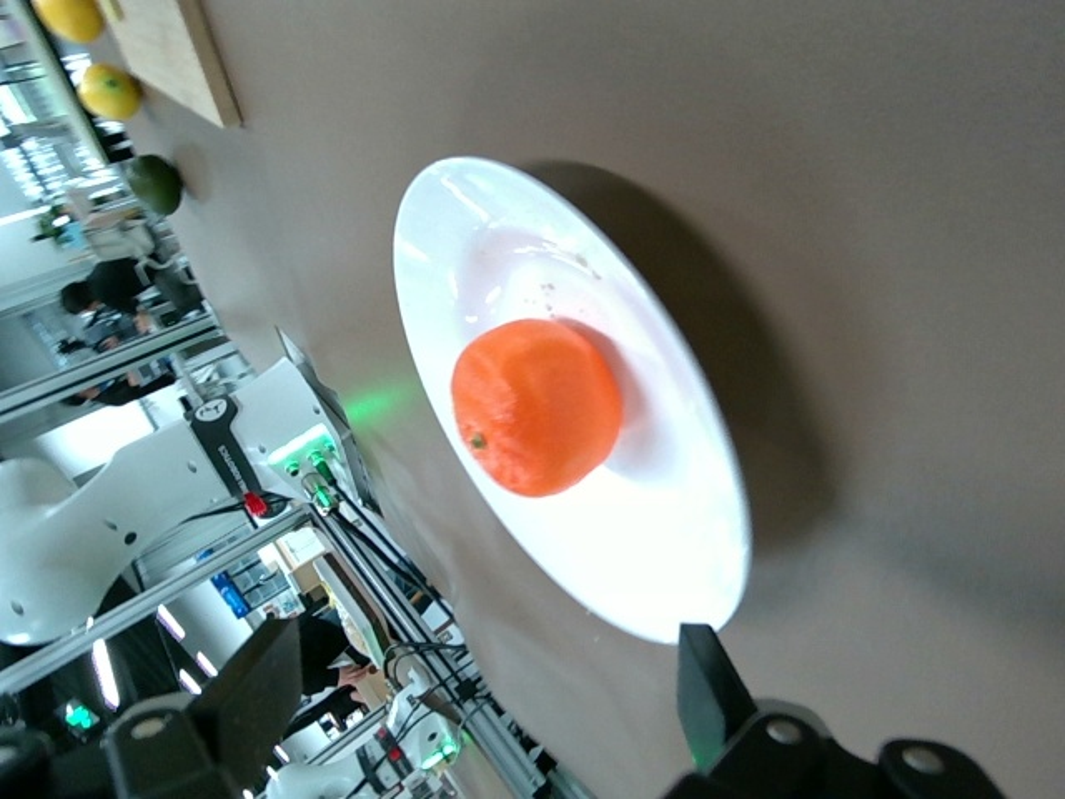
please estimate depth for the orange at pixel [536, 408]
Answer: roughly 0.24 m
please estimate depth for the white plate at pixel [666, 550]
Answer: roughly 0.26 m
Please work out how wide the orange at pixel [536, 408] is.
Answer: roughly 0.07 m
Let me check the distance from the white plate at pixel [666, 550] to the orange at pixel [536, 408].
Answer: roughly 0.08 m
